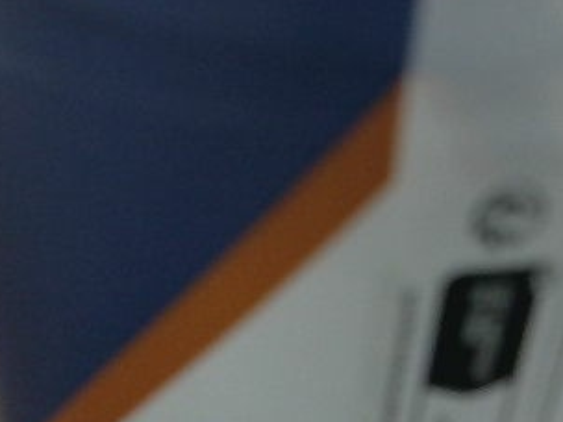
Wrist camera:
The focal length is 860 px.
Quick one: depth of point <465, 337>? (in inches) ~7.0 inches
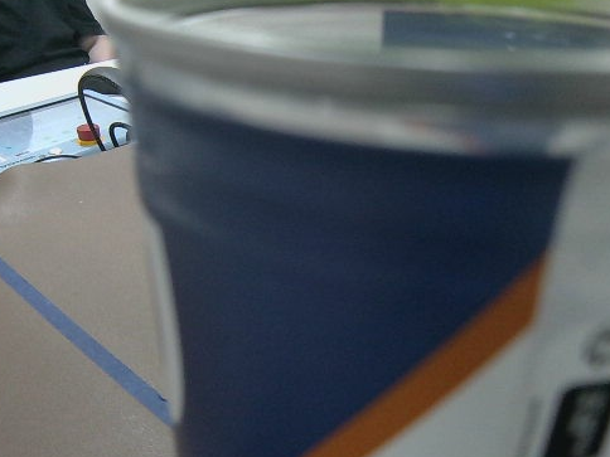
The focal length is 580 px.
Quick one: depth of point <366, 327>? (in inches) ~5.1 inches
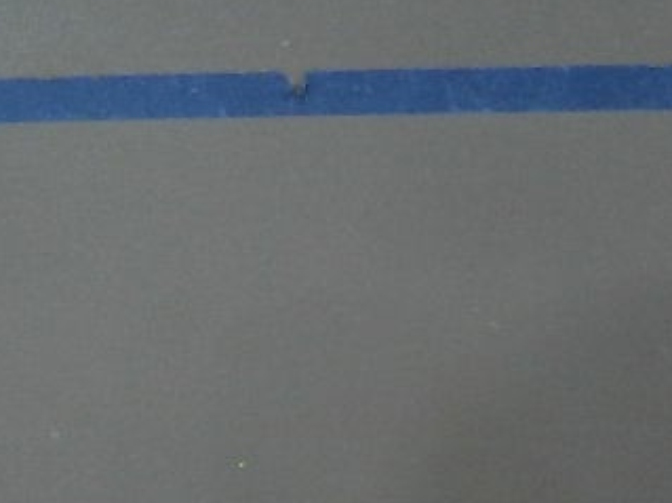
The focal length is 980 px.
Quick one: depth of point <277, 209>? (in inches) ~8.6 inches
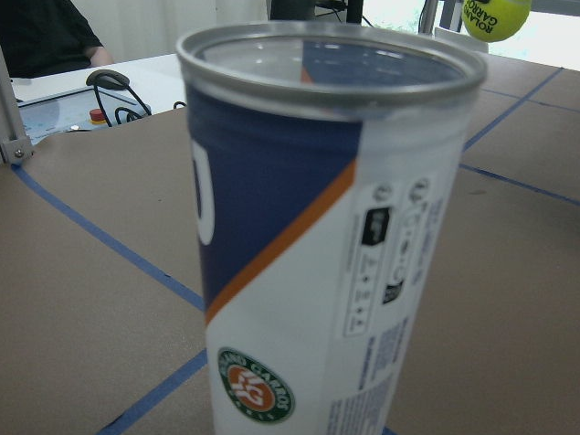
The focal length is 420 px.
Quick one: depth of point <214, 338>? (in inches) ~5.4 inches
